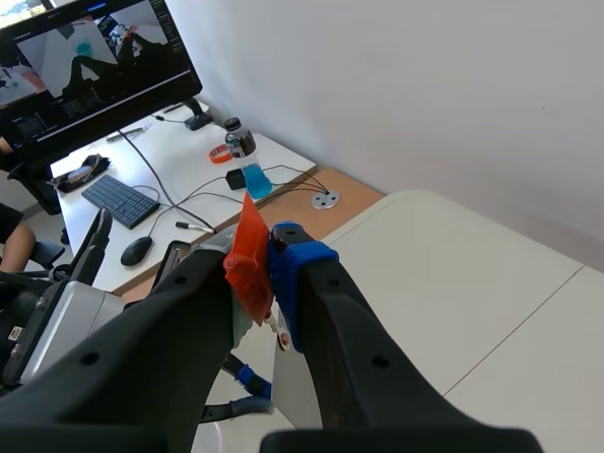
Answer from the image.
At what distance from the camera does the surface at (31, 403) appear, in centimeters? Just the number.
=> 5.5
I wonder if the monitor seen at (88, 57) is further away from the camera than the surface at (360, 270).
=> Yes.
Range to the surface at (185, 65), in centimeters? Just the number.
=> 129.3
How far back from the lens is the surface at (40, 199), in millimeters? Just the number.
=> 2312
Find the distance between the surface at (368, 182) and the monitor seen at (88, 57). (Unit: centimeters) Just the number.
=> 90.2
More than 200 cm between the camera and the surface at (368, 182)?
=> No.
